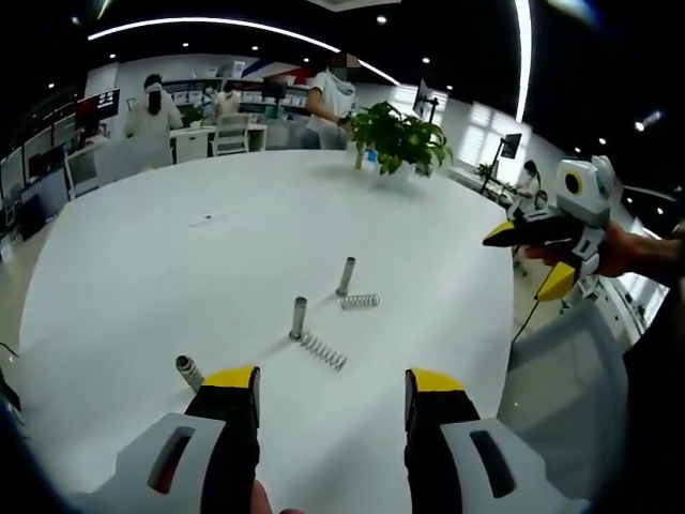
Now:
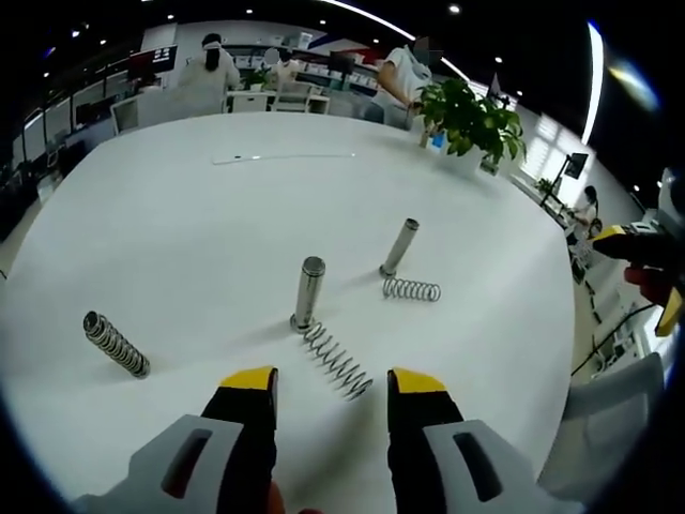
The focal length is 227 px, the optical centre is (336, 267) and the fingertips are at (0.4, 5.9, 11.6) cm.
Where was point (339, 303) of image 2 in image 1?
[315, 319]
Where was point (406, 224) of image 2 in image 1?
[347, 262]
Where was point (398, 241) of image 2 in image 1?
[344, 272]
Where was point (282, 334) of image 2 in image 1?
[285, 345]
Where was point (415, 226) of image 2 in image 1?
[354, 261]
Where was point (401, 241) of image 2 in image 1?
[346, 272]
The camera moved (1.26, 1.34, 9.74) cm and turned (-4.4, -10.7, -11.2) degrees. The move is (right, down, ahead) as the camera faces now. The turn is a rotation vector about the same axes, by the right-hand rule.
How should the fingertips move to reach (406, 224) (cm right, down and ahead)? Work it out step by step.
Match in image 1: (347, 262)
Lens distortion: too large to triangulate
Estimated depth ~ 16.7 cm
Right of the camera ~ 5.3 cm
Down from the camera ~ -3.3 cm
Offset = (right, down, depth) - fingertips = (5.3, -3.3, 16.7) - (0.4, 5.9, 11.6) = (4.9, -9.2, 5.1) cm
Between the fingers? no
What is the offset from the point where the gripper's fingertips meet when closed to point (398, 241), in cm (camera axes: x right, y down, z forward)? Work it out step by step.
Match in image 1: (344, 272)
Lens distortion: too large to triangulate
Estimated depth ~ 17.7 cm
Right of the camera ~ 5.0 cm
Down from the camera ~ -2.1 cm
Offset = (right, down, depth) - fingertips = (5.0, -2.1, 17.7) - (0.4, 5.9, 11.6) = (4.6, -8.0, 6.1) cm
Between the fingers? no
